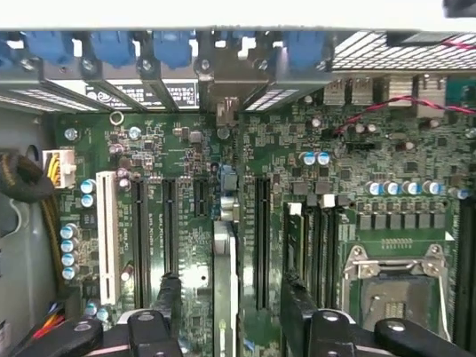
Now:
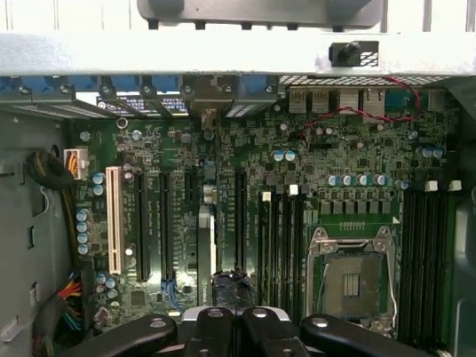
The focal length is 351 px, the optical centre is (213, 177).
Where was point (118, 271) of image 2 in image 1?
[112, 300]
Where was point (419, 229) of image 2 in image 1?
out of view
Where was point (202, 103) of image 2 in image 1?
[224, 86]
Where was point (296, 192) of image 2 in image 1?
[332, 203]
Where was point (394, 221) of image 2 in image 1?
[447, 238]
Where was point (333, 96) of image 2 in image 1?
[380, 84]
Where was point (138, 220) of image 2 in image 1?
[136, 237]
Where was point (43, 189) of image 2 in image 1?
[13, 202]
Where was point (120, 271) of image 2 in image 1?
[114, 300]
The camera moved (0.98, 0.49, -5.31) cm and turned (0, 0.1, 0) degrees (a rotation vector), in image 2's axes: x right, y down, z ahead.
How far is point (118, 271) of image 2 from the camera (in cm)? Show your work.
In image 1: (112, 300)
Lens distortion: small
Corrected for the turn = (112, 300) rotated by (0, -0.1, 0) degrees = (111, 300)
Parallax in y = 300 − 271 = 29 px
Pixels from centre = 300 − 177 = 123 px
Depth = (focal length × move down − pixels from centre × move ahead) ÷ parallax = (351 × 0.49 − 123 × (-5.31)) ÷ 29 = (171.99 − (-653.13)) ÷ 29 = 825.12 ÷ 29 = 28.5 cm
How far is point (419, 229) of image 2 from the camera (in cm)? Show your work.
In image 1: out of view, so can't triangulate
Depth by eye ≈ 29.5 cm
